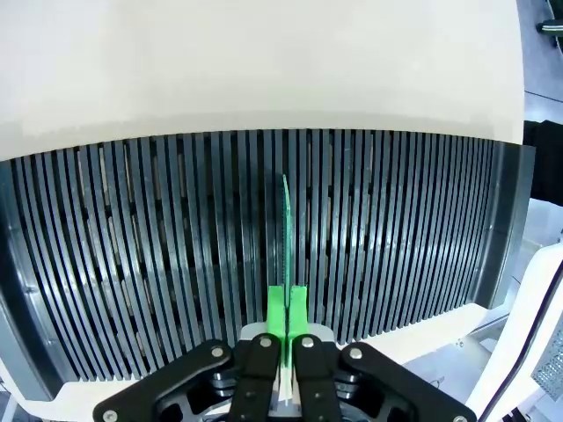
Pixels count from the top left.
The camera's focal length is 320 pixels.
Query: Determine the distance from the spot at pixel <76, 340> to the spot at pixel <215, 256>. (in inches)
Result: That's roughly 5.1 inches.
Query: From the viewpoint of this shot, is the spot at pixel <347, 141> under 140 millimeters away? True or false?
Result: false
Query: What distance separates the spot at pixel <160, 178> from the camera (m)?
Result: Its depth is about 0.175 meters.
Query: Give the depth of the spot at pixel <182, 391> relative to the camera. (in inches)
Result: Looks like 3.3 inches.
